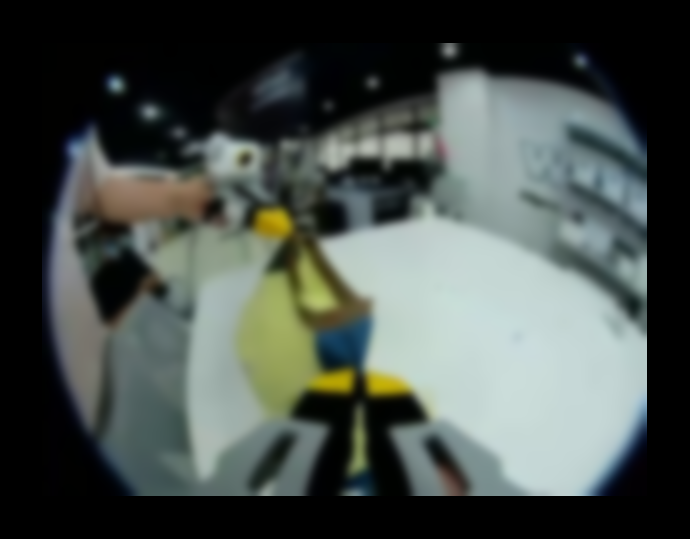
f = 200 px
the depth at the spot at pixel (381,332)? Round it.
1 foot.

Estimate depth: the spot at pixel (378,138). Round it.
12 feet.

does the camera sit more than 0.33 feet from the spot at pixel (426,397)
Yes.

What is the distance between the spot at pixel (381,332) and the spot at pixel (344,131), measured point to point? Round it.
20 feet.

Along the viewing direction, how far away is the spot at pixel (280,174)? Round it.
2 feet.

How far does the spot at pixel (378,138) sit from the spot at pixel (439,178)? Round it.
9 feet.

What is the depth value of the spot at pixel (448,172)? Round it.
7 feet.

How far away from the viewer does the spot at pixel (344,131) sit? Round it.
15 feet.

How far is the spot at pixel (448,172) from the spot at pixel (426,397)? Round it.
9 feet.

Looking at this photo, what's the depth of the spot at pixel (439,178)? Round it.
7 feet.

